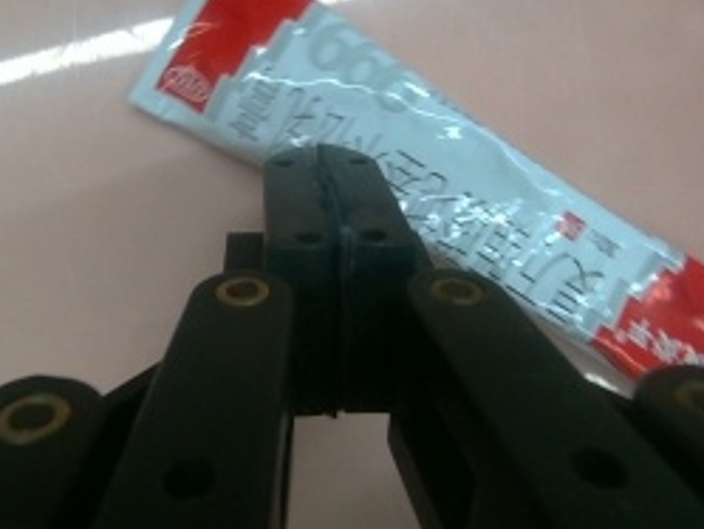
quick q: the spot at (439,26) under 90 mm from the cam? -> No
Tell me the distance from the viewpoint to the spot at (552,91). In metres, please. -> 0.12
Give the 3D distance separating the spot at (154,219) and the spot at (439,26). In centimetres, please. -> 6
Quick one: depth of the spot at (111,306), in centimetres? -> 11
